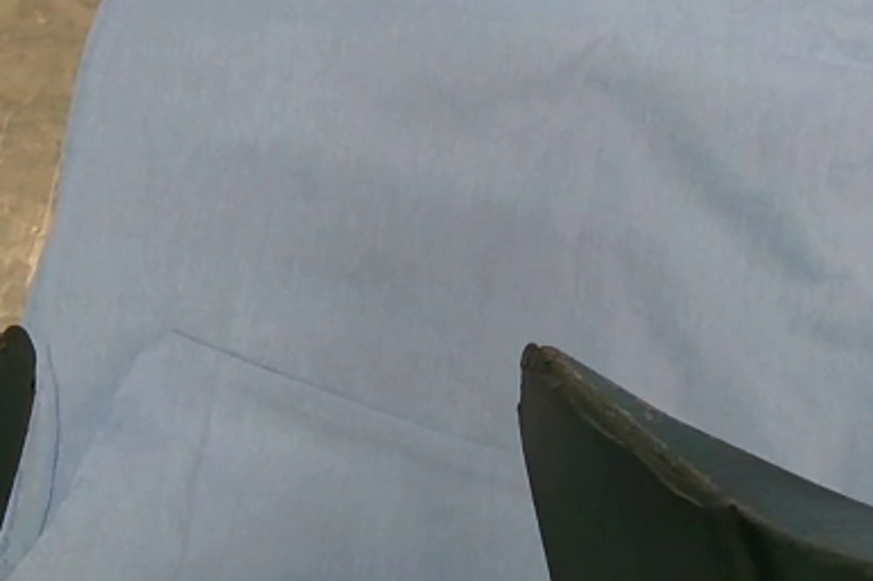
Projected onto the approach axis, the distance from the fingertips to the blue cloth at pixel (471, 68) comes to 0.188 m.
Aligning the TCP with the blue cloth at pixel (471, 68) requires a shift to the right.
